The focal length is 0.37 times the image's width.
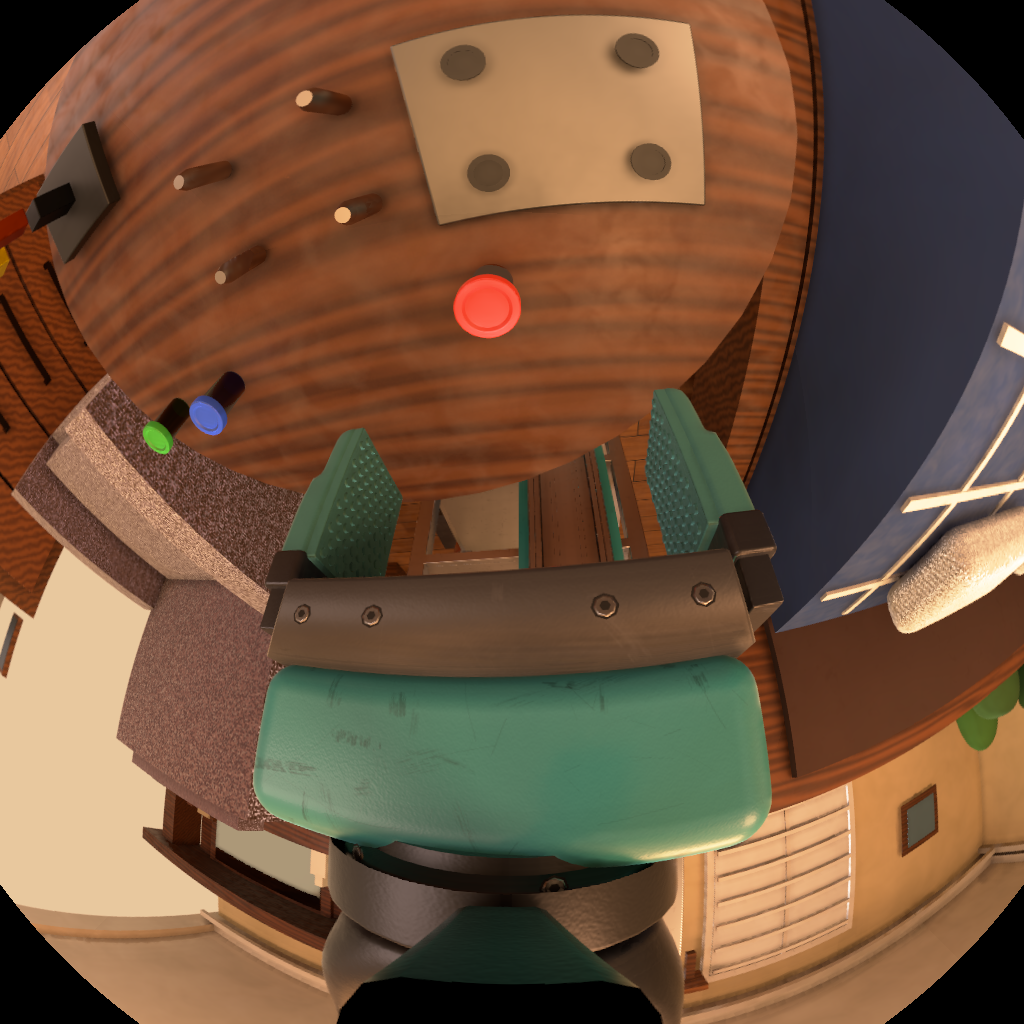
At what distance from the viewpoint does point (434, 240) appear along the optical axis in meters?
0.211

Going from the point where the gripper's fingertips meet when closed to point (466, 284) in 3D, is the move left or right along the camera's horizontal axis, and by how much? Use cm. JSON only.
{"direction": "left", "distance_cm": 2.6}

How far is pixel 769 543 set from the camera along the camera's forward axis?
0.068 metres

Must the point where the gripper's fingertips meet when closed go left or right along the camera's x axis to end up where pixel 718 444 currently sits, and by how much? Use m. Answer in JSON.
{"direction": "right", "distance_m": 0.054}

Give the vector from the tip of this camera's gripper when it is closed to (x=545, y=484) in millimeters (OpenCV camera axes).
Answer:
(81, -44, 789)

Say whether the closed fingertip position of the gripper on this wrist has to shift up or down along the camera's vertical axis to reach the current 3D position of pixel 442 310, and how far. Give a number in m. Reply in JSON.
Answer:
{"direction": "up", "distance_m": 0.129}

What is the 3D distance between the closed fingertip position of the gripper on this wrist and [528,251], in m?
0.180

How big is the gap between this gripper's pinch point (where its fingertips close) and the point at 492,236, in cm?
18.3

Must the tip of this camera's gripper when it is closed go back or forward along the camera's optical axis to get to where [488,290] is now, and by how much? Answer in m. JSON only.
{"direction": "forward", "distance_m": 0.066}

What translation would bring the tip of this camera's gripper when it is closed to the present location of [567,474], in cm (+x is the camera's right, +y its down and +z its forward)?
(13.6, -7.0, 79.8)

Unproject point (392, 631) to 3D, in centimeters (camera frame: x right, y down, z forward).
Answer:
(-2.2, 2.2, 6.5)

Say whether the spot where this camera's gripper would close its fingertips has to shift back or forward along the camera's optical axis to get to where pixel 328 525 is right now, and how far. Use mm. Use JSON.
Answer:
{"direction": "back", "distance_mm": 32}

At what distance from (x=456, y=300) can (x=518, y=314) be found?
0.038 meters

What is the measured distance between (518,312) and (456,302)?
37 mm

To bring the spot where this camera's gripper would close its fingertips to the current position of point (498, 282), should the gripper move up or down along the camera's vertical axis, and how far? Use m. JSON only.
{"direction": "up", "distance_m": 0.109}

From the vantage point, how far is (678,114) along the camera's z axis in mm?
124

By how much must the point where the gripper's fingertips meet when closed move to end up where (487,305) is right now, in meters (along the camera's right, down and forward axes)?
(-0.014, -0.100, 0.074)

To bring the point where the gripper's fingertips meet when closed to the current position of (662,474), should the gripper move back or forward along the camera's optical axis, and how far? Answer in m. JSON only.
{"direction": "back", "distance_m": 0.018}

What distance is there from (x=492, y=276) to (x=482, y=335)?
0.127 ft

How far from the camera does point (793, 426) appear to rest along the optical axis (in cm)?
67.6
